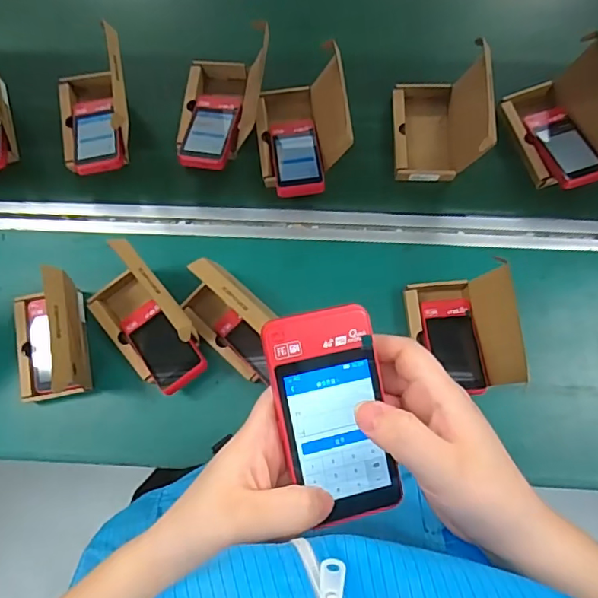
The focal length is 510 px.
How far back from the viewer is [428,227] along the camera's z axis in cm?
73.5

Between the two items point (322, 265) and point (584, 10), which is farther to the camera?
point (584, 10)

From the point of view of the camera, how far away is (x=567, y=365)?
0.662 m

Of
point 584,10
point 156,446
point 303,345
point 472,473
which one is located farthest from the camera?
point 584,10

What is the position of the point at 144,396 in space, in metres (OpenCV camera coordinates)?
(-0.198, 0.124, 0.657)

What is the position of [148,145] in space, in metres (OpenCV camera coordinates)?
(-0.221, -0.226, 0.755)

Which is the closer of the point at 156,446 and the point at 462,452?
the point at 462,452

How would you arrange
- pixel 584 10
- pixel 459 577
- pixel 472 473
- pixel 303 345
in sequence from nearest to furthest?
pixel 459 577 < pixel 472 473 < pixel 303 345 < pixel 584 10

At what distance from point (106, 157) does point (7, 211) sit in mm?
162

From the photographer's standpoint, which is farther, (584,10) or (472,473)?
(584,10)

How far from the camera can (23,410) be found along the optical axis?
2.170 ft

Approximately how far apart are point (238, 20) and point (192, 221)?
0.502m

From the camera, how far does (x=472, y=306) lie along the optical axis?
652 millimetres

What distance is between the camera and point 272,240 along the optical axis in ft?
2.346

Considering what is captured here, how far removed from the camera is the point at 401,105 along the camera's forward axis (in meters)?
0.762

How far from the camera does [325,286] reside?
69.6 centimetres

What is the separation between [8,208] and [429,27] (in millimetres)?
787

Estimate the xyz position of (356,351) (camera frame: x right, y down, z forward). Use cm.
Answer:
(3.3, 3.0, 29.4)

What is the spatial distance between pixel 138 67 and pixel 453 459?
0.958 metres

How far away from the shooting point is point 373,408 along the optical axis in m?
0.271

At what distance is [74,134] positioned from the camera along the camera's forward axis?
28.99 inches

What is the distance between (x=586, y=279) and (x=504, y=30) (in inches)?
19.94

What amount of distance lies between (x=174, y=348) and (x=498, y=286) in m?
0.401
